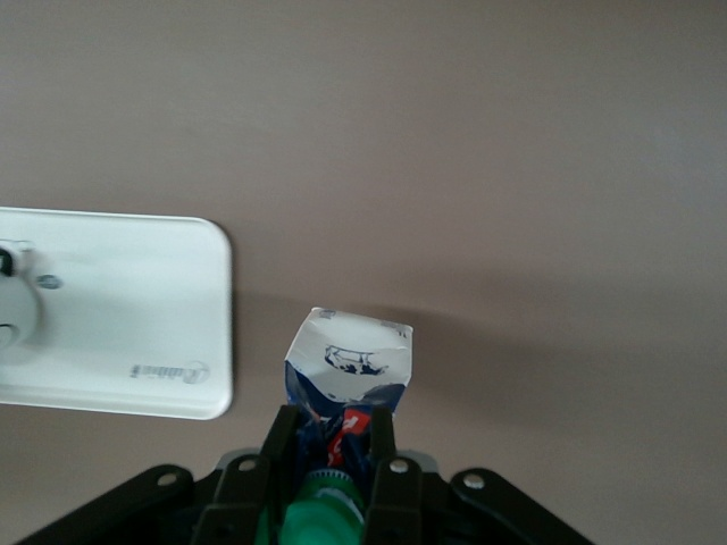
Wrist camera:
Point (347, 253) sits 441 millimeters from the camera.
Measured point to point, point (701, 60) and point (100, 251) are 601 millimeters apart.
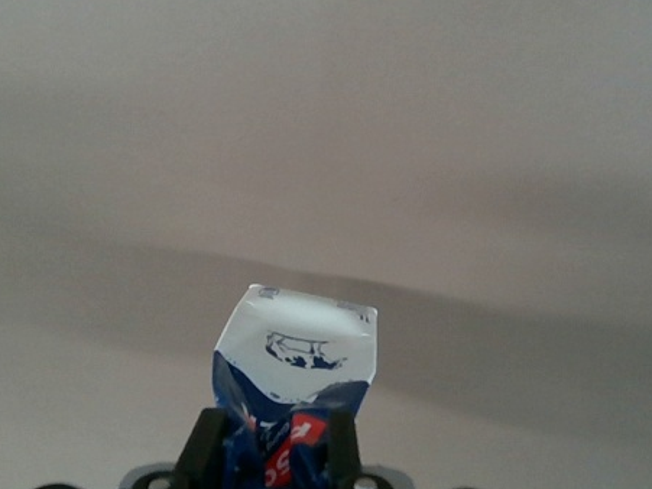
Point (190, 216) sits 390 millimeters from the camera.
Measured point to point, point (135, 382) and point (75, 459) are 108 millimeters apart.
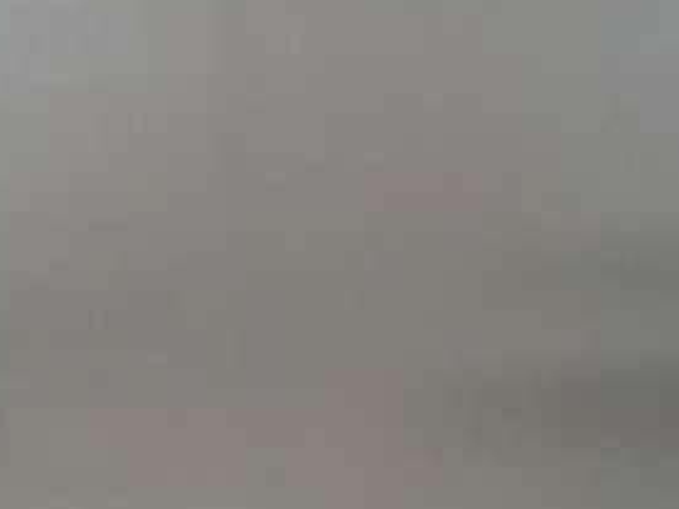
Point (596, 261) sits 553 millimeters from the camera.
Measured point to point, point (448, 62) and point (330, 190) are 96 millimeters apart.
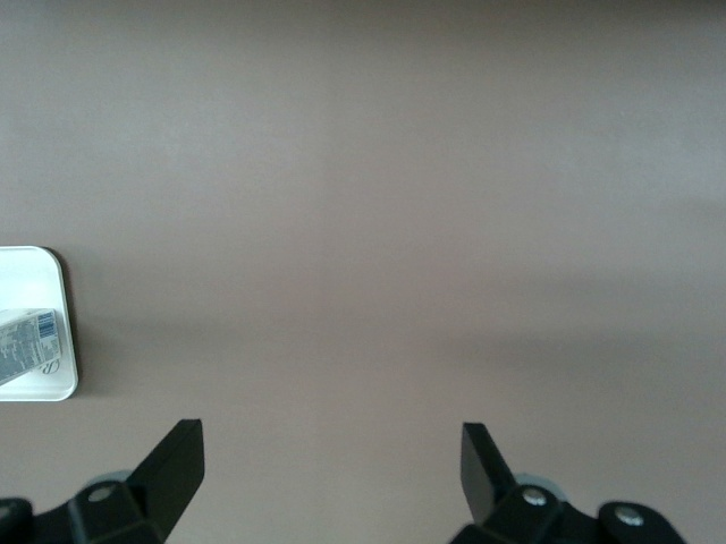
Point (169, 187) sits 559 millimeters from the camera.
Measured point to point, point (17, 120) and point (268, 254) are 359 millimeters apart.
